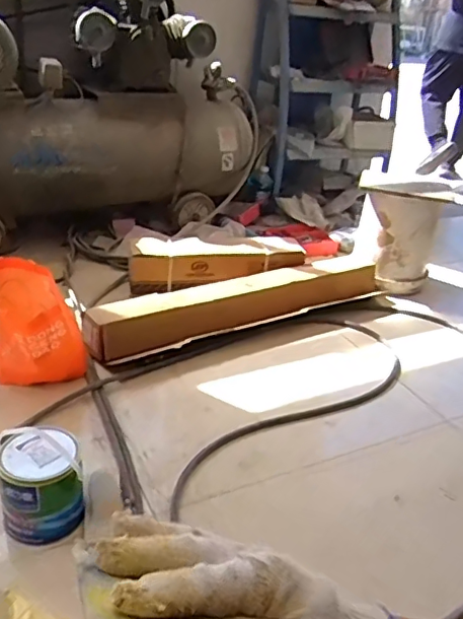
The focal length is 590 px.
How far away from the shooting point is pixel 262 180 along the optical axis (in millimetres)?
2770

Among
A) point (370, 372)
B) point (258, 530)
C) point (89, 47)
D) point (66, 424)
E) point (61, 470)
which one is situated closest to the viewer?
point (61, 470)

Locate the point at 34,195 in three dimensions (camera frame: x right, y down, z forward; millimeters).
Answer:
(-754, -437, 2234)

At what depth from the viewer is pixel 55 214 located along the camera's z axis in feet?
7.717

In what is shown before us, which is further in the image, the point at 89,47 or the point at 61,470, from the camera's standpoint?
the point at 89,47

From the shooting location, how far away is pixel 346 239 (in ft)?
8.424

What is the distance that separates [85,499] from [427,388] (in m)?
1.136

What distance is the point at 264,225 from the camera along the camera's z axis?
2723mm

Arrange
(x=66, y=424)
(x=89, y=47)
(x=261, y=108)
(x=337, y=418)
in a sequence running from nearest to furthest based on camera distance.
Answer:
1. (x=66, y=424)
2. (x=337, y=418)
3. (x=89, y=47)
4. (x=261, y=108)

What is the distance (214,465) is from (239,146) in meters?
1.533

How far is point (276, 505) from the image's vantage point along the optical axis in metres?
1.173

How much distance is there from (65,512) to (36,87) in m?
1.571

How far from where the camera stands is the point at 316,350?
6.016ft

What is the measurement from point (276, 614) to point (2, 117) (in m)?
2.002

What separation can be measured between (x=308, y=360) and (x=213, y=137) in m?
1.123

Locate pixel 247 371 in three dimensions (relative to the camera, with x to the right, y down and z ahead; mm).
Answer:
(48, 186, 1745)

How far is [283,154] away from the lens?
2.775 metres

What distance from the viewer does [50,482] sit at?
3.405 ft

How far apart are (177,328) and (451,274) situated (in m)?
1.442

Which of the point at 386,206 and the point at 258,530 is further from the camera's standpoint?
the point at 386,206

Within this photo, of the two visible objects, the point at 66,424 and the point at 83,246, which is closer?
the point at 66,424

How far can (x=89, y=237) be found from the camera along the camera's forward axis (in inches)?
95.55

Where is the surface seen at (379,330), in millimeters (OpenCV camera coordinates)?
(499, 70, 1982)
